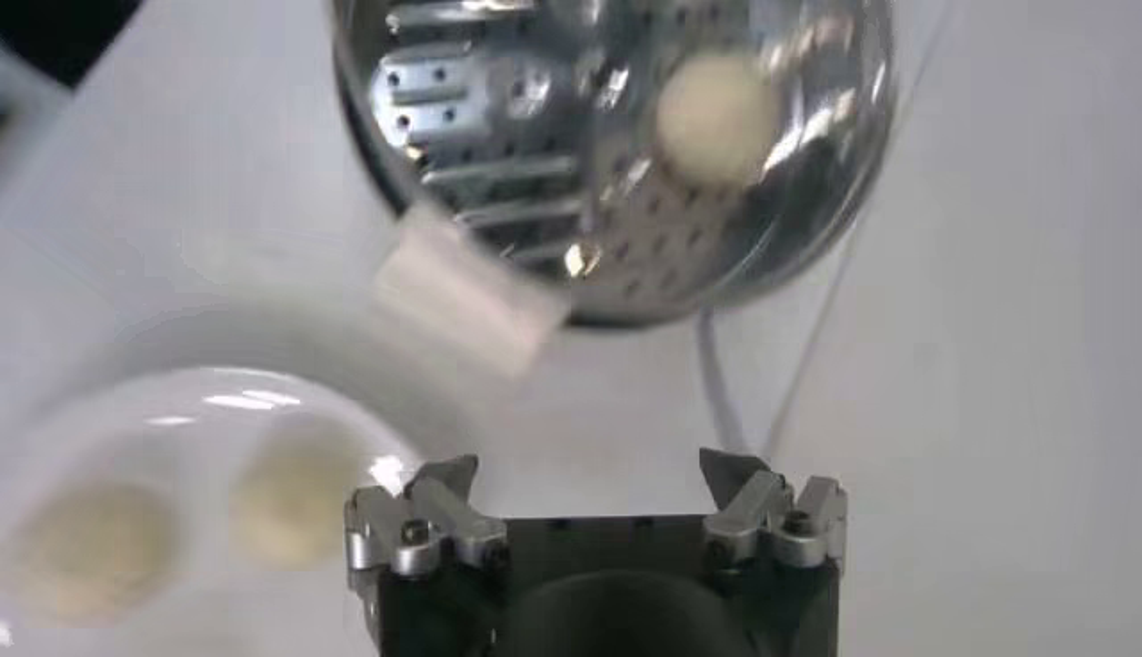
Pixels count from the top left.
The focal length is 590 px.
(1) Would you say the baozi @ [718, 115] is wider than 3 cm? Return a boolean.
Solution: true
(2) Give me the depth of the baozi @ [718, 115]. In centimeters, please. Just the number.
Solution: 32.2
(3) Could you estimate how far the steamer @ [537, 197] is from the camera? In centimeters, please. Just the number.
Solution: 33.4
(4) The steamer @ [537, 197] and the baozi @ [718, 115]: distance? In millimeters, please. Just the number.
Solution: 109
